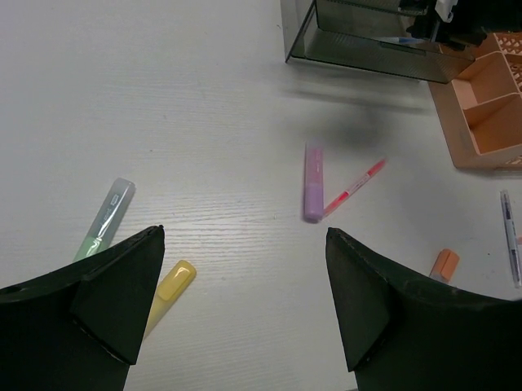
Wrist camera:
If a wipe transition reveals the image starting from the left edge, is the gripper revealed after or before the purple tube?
Before
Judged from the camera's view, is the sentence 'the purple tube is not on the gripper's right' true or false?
False
